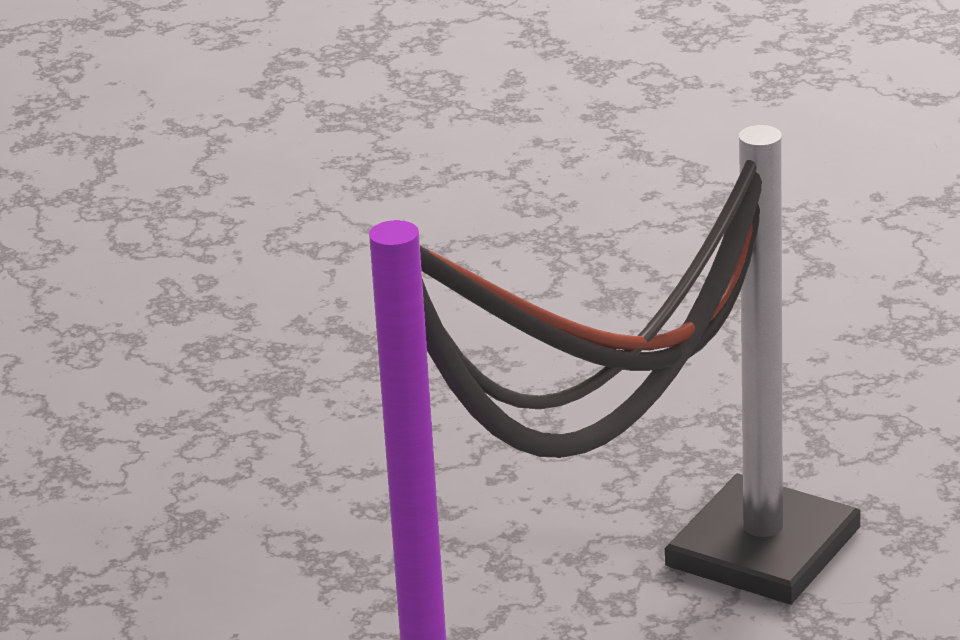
What distance is the point at column 114, row 96 from the camera at? Answer in a sentence.
The distance from the camera to the point at column 114, row 96 is 7.4 feet.

The point at column 650, row 25 is how far from the point at column 426, row 279? Answer in a sentence.
The point at column 426, row 279 and the point at column 650, row 25 are 1.2 feet apart.

What is the direct line distance between the point at column 403, row 577 and the point at column 775, row 575? Answer in a sentence.
A straight line from the point at column 403, row 577 to the point at column 775, row 575 would be 1.1 feet long.

